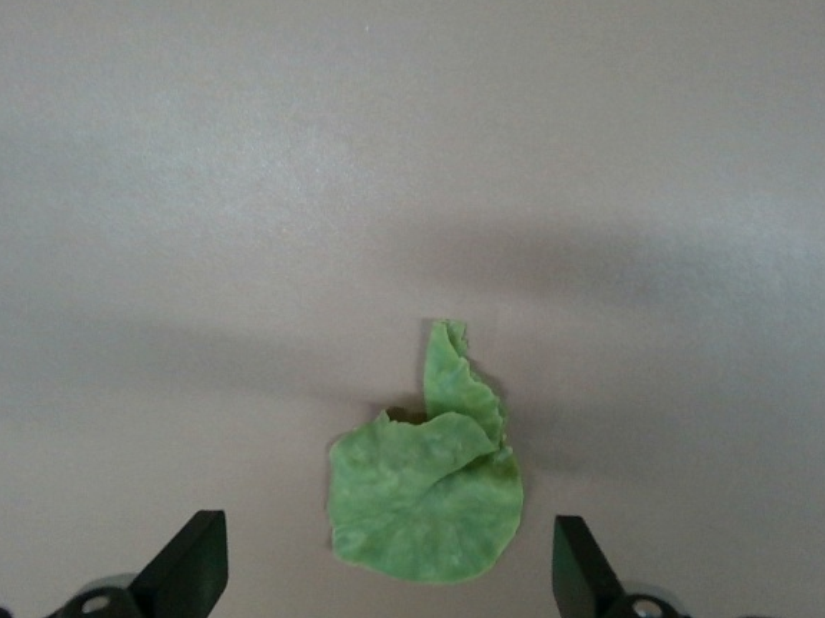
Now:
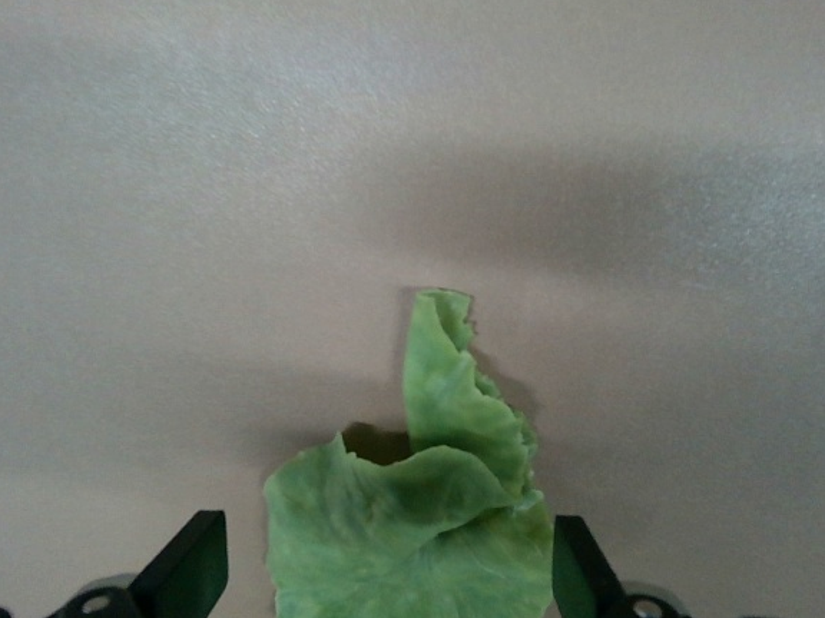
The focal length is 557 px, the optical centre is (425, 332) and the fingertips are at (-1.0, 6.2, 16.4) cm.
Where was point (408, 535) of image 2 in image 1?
[429, 474]
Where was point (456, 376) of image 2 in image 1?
[457, 372]
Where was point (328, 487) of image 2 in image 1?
[375, 446]
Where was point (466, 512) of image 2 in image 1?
[465, 457]
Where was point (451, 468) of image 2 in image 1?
[457, 427]
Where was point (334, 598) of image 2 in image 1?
[375, 528]
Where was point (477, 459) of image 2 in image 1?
[473, 421]
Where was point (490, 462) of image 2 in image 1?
[481, 424]
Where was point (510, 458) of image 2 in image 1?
[491, 424]
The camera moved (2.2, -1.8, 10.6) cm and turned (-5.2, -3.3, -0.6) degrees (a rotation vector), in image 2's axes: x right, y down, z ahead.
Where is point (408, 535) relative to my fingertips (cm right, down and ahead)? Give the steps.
In image 1: (429, 474)
Lens distortion: small
With the camera's turn undone = (429, 474) rotated by (5.2, 3.3, 0.6) degrees = (460, 422)
Shift in y = 422 − 535 = -113 px
Pixels from centre = 422 − 332 = 90 px
Depth = (focal length × move down − pixels from centre × move ahead) / shift = (557 × (-1.8) − 90 × 10.6) / (-113) = (-1002.6 − 954) / (-113) = -1956.6 / (-113) = 17.3 cm
Right of the camera = (x − centre x) × depth / focal length = (408 − 425) × 17.3 / 557 = -0.5 cm
Down from the camera = (y − centre y) × depth / focal length = (535 − 332) × 17.3 / 557 = 6.3 cm
From the fingertips = (right, down, depth) − fingertips = (-0.5, 6.3, 17.3) − (-1.0, 6.2, 16.4) = (0.5, 0.1, 0.9) cm
Between the fingers? maybe
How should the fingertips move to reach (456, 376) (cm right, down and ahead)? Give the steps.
In image 1: (457, 372)
Lens distortion: small
With the camera's turn undone = (457, 372) rotated by (5.2, 3.3, 0.6) degrees = (489, 322)
Shift in y = 322 − 376 = -54 px
Pixels from centre = 322 − 332 = -10 px
Depth = (focal length × move down − pixels from centre × move ahead) / shift = (557 × (-1.8) − (-10) × 10.6) / (-54) = (-1002.6 − (-106)) / (-54) = -896.6 / (-54) = 16.6 cm
Right of the camera = (x − centre x) × depth / focal length = (456 − 425) × 16.6 / 557 = 0.9 cm
Down from the camera = (y − centre y) × depth / focal length = (376 − 332) × 16.6 / 557 = 1.3 cm
From the fingertips = (right, down, depth) − fingertips = (0.9, 1.3, 16.6) − (-1.0, 6.2, 16.4) = (1.9, -4.9, 0.2) cm
Between the fingers? no
